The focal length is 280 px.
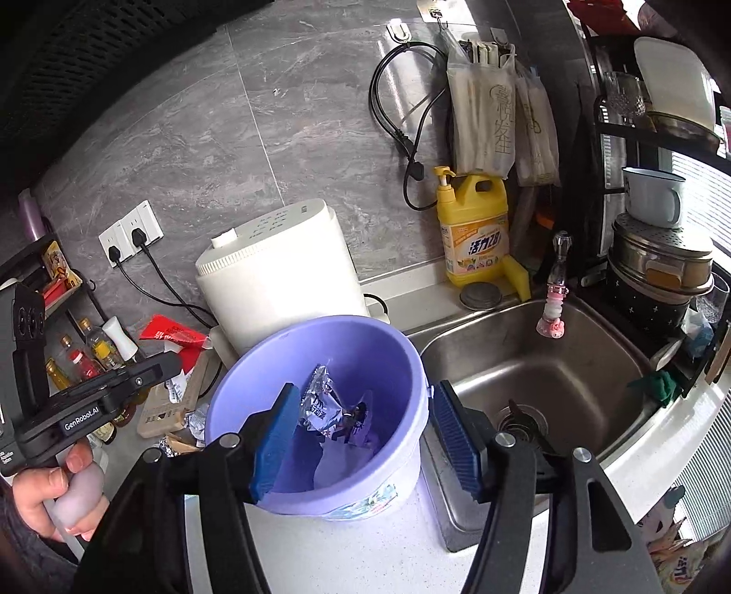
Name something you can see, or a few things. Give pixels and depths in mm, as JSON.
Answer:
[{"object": "yellow soap bottle", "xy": [475, 228], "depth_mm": 465}, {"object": "purple bucket", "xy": [392, 347], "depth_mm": 243}, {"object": "silver foil packet", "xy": [322, 404], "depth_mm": 287}, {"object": "steel sink", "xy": [548, 365], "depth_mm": 490}]

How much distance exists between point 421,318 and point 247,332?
0.309m

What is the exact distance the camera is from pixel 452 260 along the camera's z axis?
509mm

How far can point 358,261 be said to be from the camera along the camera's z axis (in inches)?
21.77

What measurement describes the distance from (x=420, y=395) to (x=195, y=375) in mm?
512

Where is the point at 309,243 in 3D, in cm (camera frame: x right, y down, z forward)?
(-6.0, -7.6, 29.3)

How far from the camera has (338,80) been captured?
0.360 m

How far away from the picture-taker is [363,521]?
24.7cm

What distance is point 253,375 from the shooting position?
0.272 metres

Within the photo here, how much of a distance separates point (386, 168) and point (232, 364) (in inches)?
17.42

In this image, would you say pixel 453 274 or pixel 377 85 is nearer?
pixel 377 85

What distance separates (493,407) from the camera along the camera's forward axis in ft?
1.596

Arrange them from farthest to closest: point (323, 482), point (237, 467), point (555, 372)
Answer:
point (555, 372)
point (323, 482)
point (237, 467)

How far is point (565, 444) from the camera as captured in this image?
36.3cm

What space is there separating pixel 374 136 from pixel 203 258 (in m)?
0.351

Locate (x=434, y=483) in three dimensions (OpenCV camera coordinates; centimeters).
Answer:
(7.6, 18.8, 26.2)

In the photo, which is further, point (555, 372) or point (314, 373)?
point (555, 372)

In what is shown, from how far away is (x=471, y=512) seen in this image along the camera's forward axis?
22.1 cm
